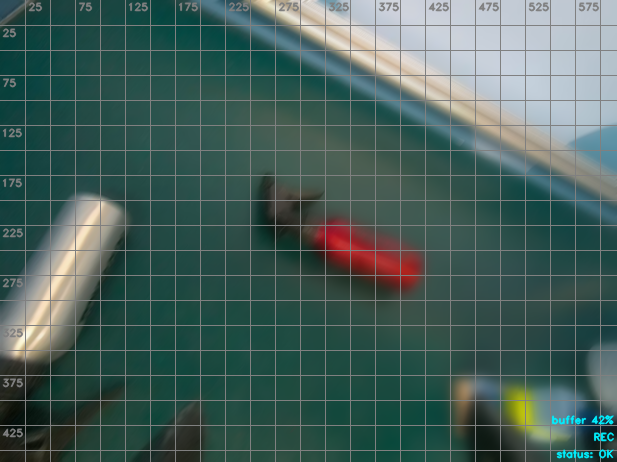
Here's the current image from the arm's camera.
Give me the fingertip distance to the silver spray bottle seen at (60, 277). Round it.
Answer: Around 9 inches.
